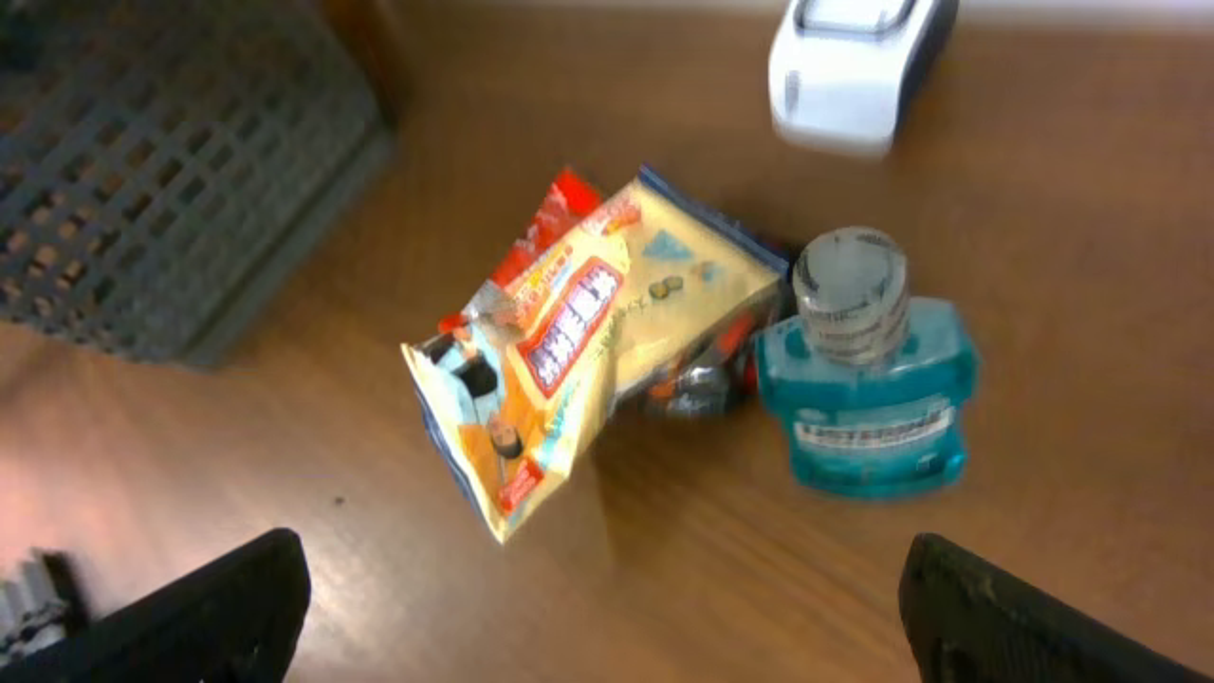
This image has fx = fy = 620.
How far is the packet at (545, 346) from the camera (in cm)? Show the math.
Actual size ≈ 20.9 cm
Edge pixels: (437, 446), (700, 205)
Size in the image = √((700 - 437)² + (446 - 205)²) = 357 px
Depth = focal length · actual size / size in the image = 620 · 20.9 / 357 = 36.3 cm
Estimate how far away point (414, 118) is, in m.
0.68
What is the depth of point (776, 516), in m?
0.32
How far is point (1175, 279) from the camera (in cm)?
30.3
